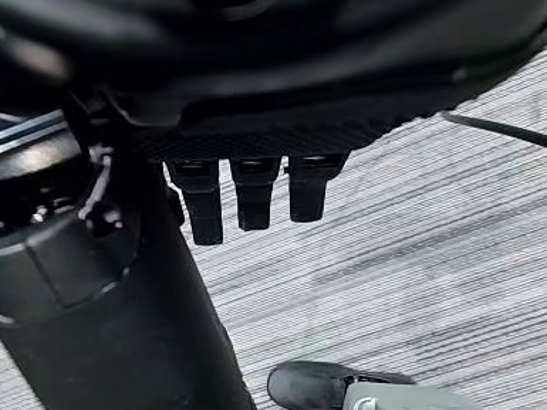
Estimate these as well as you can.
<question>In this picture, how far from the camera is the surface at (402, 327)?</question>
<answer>Roughly 592mm.</answer>
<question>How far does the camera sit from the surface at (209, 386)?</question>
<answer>Roughly 71mm.</answer>
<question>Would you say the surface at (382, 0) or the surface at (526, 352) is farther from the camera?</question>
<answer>The surface at (526, 352).</answer>
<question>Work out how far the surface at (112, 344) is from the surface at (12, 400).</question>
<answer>Roughly 718mm.</answer>
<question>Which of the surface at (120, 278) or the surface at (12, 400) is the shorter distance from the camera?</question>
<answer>The surface at (120, 278).</answer>
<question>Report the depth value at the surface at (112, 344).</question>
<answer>Roughly 59mm.</answer>
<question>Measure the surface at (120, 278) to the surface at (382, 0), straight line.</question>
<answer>Roughly 47mm.</answer>
